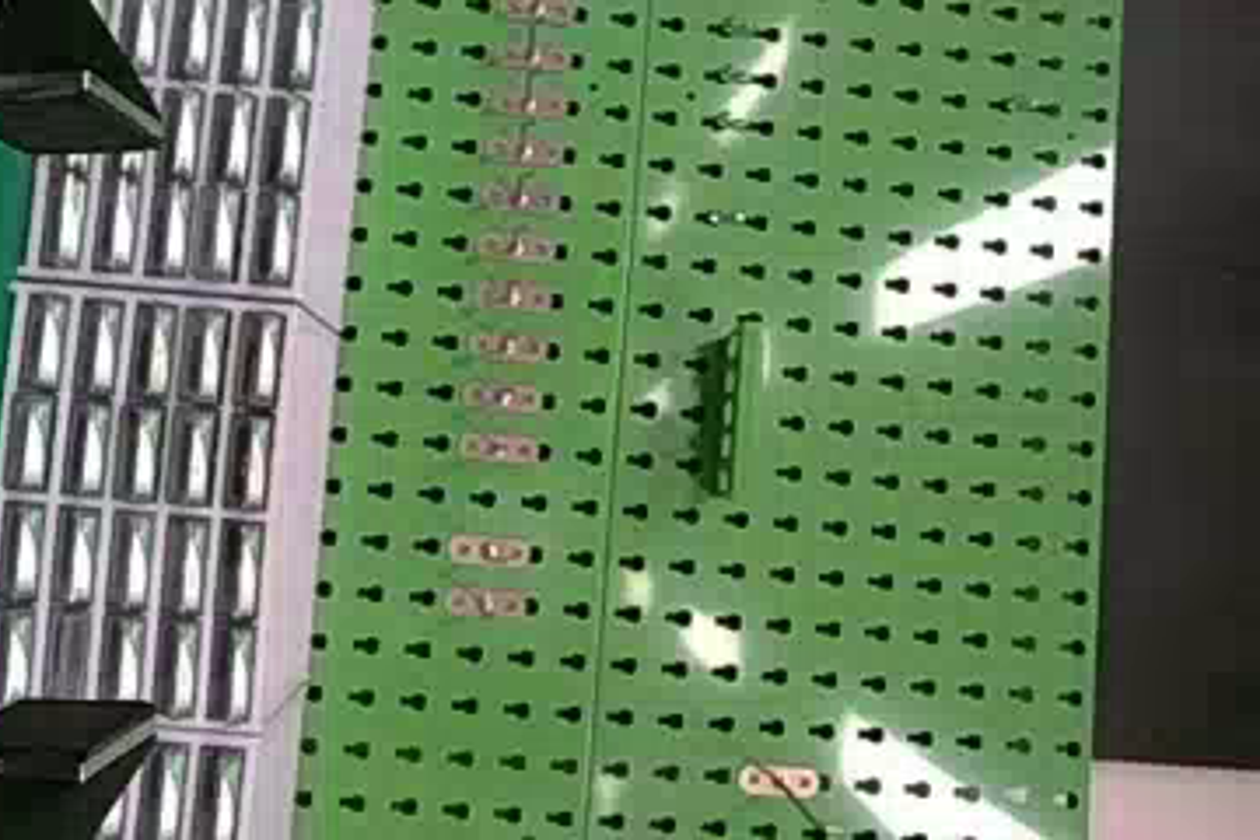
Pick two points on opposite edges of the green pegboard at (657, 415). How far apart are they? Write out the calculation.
Physical span ≈ 76.3 cm
Edges: (342, 403), (1101, 433)
Span in pixels = √((1101 − 342)² + (433 − 403)²) = 760 px
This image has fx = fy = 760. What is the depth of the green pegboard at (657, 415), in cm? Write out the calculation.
Depth = focal length × physical span ÷ span in pixels = 760 × 76.3 ÷ 760 = 76.3 cm
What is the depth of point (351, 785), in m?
0.719
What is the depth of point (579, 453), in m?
0.751
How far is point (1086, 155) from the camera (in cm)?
77.4
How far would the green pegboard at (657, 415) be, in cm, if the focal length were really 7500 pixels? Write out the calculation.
Depth = focal length × physical span ÷ span in pixels = 7500 × 76.3 ÷ 760 = 753.0 cm
